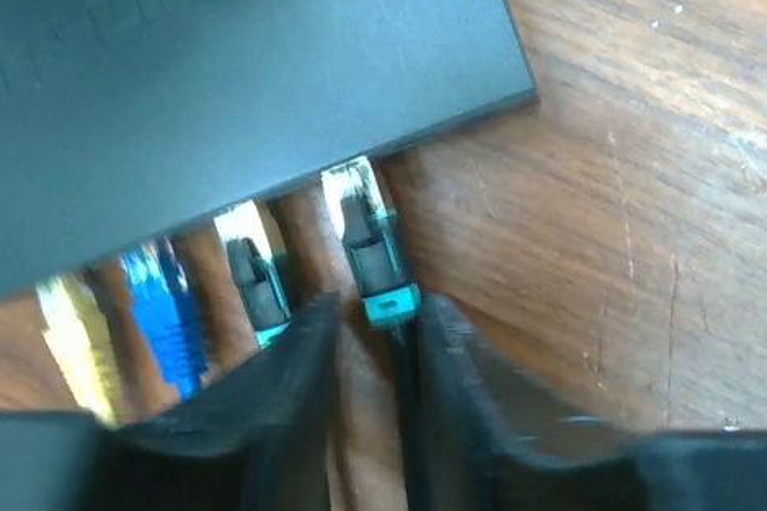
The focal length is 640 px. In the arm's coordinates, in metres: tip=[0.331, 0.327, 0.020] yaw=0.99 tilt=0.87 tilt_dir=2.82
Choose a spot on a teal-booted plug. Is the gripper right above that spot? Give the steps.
Teal-booted plug: at (366, 235)
Going straight down, the gripper lands at: (375, 307)
Offset right in the image ≈ 0.002 m
Offset up in the image ≈ 0.017 m
Image right, in the arm's axes = (cos(yaw), sin(yaw)) = (cos(0.99), sin(0.99)) = (0.549, 0.836)
Image up, in the arm's axes = (-sin(yaw), cos(yaw)) = (-0.836, 0.549)
Move = offset right · image right + offset up · image up = 0.002 · (0.549, 0.836) + 0.017 · (-0.836, 0.549) = (-0.013, 0.011) m
Target = tip + move = (0.331, 0.327) + (-0.013, 0.011) = (0.318, 0.338) m
Length of the move = √((-0.013)² + 0.011²) = 0.017 m
Lined up (within 0.02 m)? 0.017 < 0.02, so yes
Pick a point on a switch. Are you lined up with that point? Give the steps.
Switch: at (175, 25)
Going straight down, the gripper lands at: (375, 307)
Offset right in the image ≈ -0.037 m
Offset up in the image ≈ 0.062 m
Image right, in the arm's axes = (cos(yaw), sin(yaw)) = (cos(0.99), sin(0.99)) = (0.549, 0.836)
Image up, in the arm's axes = (-sin(yaw), cos(yaw)) = (-0.836, 0.549)
Move = offset right · image right + offset up · image up = -0.037 · (0.549, 0.836) + 0.062 · (-0.836, 0.549) = (-0.072, 0.003) m
Target = tip + move = (0.331, 0.327) + (-0.072, 0.003) = (0.259, 0.330) m
Length of the move = √((-0.072)² + 0.003²) = 0.072 m
Lined up (within 0.02 m)? 0.072 ≥ 0.02, so no
